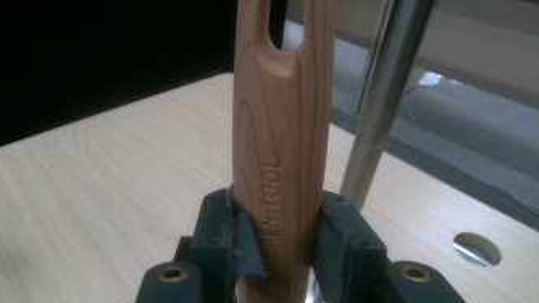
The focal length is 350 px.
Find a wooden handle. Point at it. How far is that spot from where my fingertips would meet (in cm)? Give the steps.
Where the fingertips would meet: pixel (267, 220), depth ≈ 11.2 cm
Wooden handle: pixel (281, 79), depth ≈ 7.8 cm
Forward = object depth - fingertip depth = 7.8 - 11.2 = -3.4 cm
Right of the fingertips ≈ 0.0 cm
Down from the fingertips ≈ -3.4 cm
Straight-line distance = √(forward² + right² + down²) = √((-3.4)² + 0.0² + (-3.4)²) = 4.8 cm
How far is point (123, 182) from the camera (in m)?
0.469
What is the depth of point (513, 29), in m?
1.347
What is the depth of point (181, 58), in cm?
131.1
